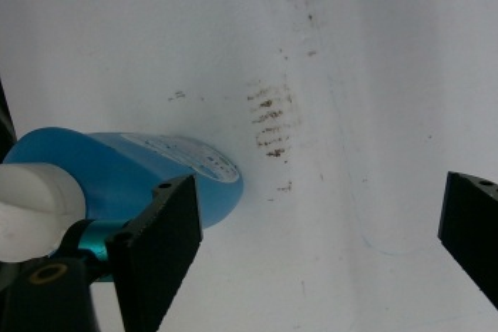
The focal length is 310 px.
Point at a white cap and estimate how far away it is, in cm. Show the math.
Position in the image: (34, 195)
Opposite edges: (35, 164), (35, 257)
Apparent size = 257 - 164 = 93 px
True size ≈ 3.3 cm
Distance from the camera = focal length * true size / apparent size = 310 * 3.3 / 93 = 11.0 cm
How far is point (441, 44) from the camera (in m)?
0.28
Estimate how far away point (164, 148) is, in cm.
19.3
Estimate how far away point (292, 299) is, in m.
0.30
